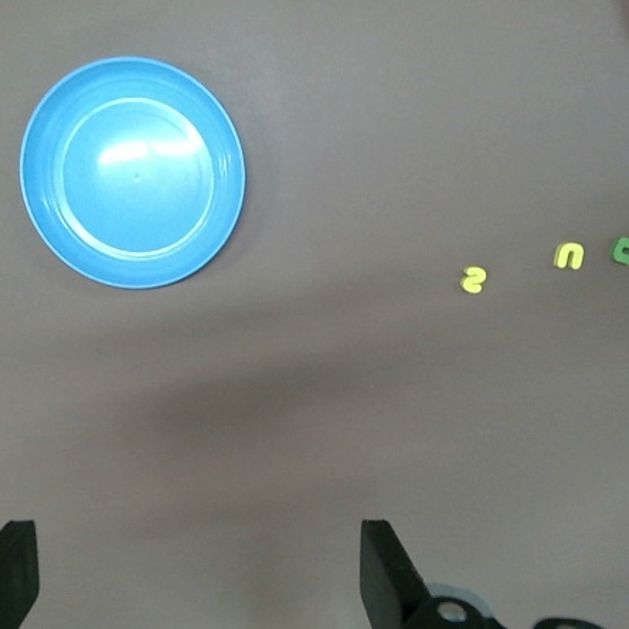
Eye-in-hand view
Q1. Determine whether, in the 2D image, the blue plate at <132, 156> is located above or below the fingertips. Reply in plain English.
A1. The blue plate at <132, 156> appears above the fingertips in the 2D image.

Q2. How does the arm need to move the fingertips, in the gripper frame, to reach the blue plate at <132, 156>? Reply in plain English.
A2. The fingertips will meet the blue plate at <132, 156> after a gripper-frame move of 0.082 meters to the left, 0.184 meters up and 0.344 meters forward.

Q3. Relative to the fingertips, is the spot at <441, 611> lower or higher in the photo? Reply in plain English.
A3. In the photo, the spot at <441, 611> appears lower than the fingertips.

